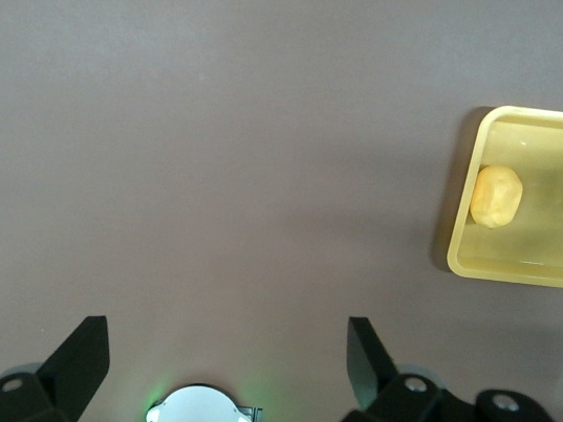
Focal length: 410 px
A ruler laid along the potato at pixel (498, 186) would read about 89 millimeters.
Seen from the camera, the potato at pixel (498, 186) lies at a depth of 565 millimeters.
